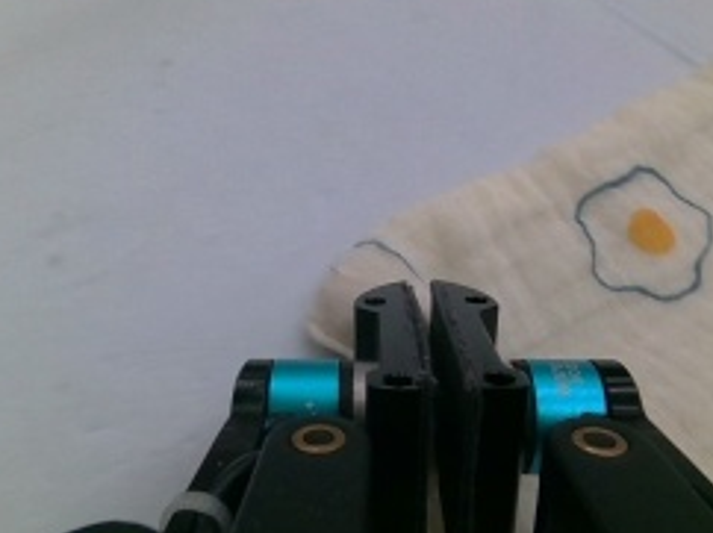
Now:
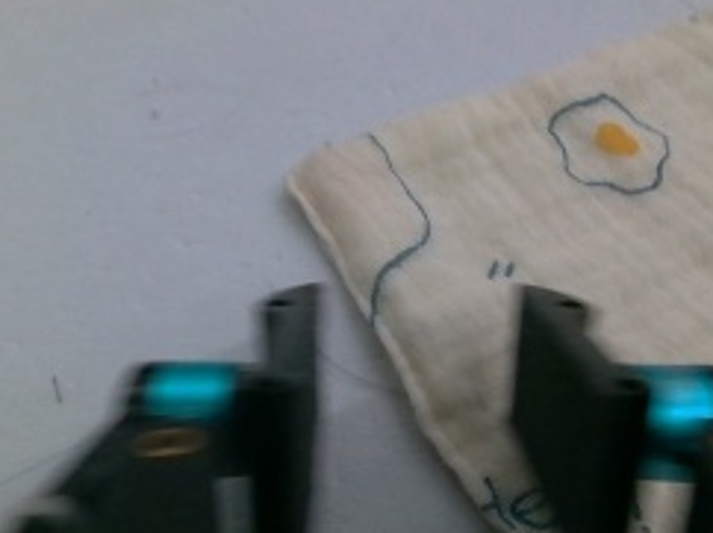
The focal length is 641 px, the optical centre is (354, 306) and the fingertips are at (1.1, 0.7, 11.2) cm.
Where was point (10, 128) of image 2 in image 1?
out of view
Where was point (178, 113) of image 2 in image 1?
[82, 255]
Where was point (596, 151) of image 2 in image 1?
[628, 245]
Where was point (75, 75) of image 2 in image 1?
out of view
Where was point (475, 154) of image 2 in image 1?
[493, 254]
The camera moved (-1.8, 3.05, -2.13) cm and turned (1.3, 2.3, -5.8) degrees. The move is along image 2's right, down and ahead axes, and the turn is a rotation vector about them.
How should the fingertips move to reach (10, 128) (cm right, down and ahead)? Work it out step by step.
In image 1: out of view, so can't triangulate
Depth by eye ≈ 14.7 cm
Right of the camera = (x - centre x) × depth / focal length = (10 - 354) × 14.7 / 641 = -7.9 cm
Down from the camera = (y - centre y) × depth / focal length = (128 - 306) × 14.7 / 641 = -4.1 cm
Offset = (right, down, depth) - fingertips = (-7.9, -4.1, 14.7) - (1.1, 0.7, 11.2) = (-9.0, -4.8, 3.5) cm
Between the fingers? no
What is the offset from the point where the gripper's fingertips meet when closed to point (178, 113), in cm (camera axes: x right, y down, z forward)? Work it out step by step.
In image 1: (82, 255)
Lens distortion: small
With the camera's turn undone = (82, 255) rotated by (-1.3, -2.3, 5.8) degrees = (58, 240)
Parallax in y = 240 - 113 = 127 px
Pixels from centre = 240 - 306 = -66 px
Depth = (focal length × move down - pixels from centre × move ahead) / parallax = (641 × 3.05 - (-66) × (-2.13)) / 127 = (1955.05 - 140.58) / 127 = 1814.47 / 127 = 14.3 cm
Right of the camera = (x - centre x) × depth / focal length = (178 - 354) × 14.3 / 641 = -3.9 cm
Down from the camera = (y - centre y) × depth / focal length = (113 - 306) × 14.3 / 641 = -4.3 cm
Offset = (right, down, depth) - fingertips = (-3.9, -4.3, 14.3) - (1.1, 0.7, 11.2) = (-5.0, -5.0, 3.1) cm
Between the fingers? no
